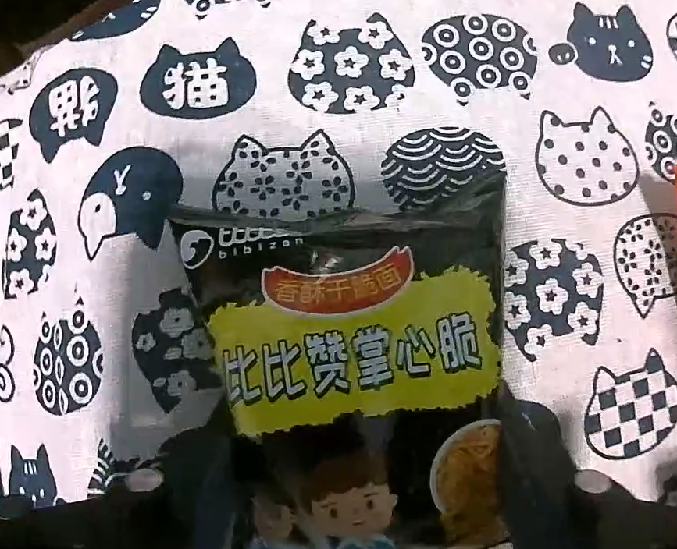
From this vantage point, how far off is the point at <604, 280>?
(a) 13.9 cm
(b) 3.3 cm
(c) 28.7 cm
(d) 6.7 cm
a
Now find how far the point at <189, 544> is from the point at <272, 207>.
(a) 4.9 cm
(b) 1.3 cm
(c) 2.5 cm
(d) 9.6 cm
d
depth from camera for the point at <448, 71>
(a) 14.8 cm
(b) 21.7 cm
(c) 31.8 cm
a
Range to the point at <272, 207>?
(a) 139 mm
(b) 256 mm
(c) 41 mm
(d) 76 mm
a
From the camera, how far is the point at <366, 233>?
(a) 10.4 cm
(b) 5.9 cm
a
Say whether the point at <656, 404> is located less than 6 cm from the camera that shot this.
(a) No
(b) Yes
a
